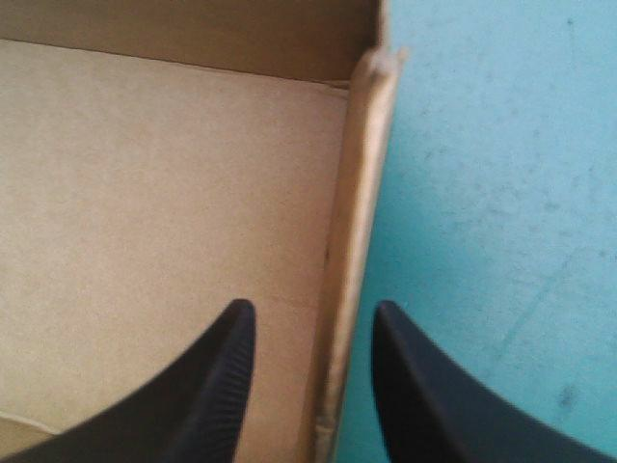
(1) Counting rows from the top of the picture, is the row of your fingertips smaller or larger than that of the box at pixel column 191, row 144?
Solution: The row number is larger for the fingertips.
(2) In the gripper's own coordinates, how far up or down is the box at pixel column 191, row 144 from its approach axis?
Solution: Nudge it 2.6 cm up.
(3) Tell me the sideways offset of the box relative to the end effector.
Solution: My estimate is 5.2 cm to the left.
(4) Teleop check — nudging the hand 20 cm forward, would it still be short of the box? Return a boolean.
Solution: false
